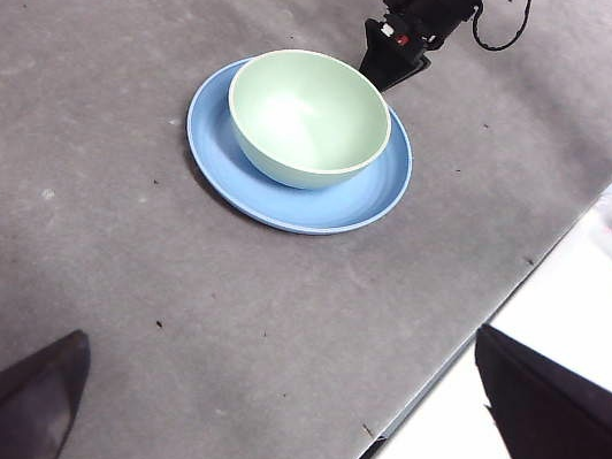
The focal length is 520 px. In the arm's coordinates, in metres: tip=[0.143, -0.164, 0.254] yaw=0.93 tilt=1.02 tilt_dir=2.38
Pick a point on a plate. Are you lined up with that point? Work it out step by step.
Plate: at (254, 184)
Where the gripper would land if lowered vertically: below the image
Gap right in the image: about 0.013 m
Gap up in the image: about 0.235 m
Image right, in the arm's axes = (cos(yaw), sin(yaw)) = (cos(0.93), sin(0.93)) = (0.598, 0.802)
Image up, in the arm's axes = (-sin(yaw), cos(yaw)) = (-0.802, 0.598)
Move = gap right * image right + gap up * image up = 0.013 * (0.598, 0.802) + 0.235 * (-0.802, 0.598) = (-0.181, 0.151) m
Goal = tip + move = (0.143, -0.164) + (-0.181, 0.151) = (-0.038, -0.013) m
Distance to move = sqrt((-0.181)^2 + 0.151^2) = 0.236 m
Lined up (within 0.02 m)? 0.236 >= 0.02, so no
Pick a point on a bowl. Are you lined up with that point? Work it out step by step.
Bowl: at (310, 113)
Where the gripper would land if lowered vertically: below the image
Gap right in the image: about 0.061 m
Gap up in the image: about 0.318 m
Image right, in the arm's axes = (cos(yaw), sin(yaw)) = (cos(0.93), sin(0.93)) = (0.598, 0.802)
Image up, in the arm's axes = (-sin(yaw), cos(yaw)) = (-0.802, 0.598)
Move = gap right * image right + gap up * image up = 0.061 * (0.598, 0.802) + 0.318 * (-0.802, 0.598) = (-0.219, 0.239) m
Goal = tip + move = (0.143, -0.164) + (-0.219, 0.239) = (-0.076, 0.075) m
Distance to move = sqrt((-0.219)^2 + 0.239^2) = 0.324 m
Lined up (within 0.02 m)? 0.324 >= 0.02, so no
